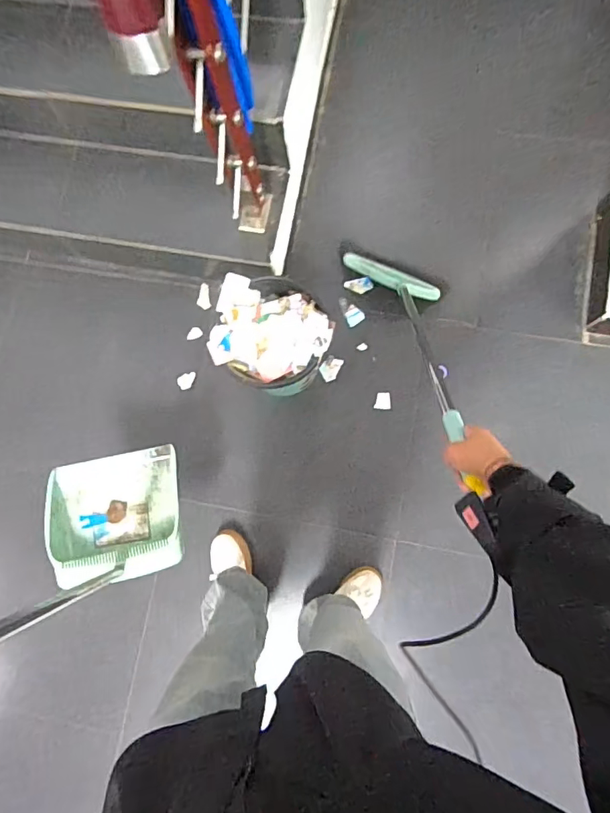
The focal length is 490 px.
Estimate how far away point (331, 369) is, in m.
1.363
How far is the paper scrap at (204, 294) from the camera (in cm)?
143.3
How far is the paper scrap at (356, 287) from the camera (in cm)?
140.4
